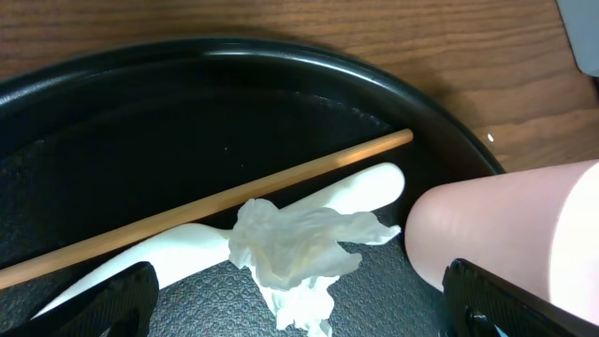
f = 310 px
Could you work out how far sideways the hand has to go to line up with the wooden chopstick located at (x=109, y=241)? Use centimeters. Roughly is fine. Left: 7 centimeters
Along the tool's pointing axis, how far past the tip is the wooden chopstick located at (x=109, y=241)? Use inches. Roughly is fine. 1 inch
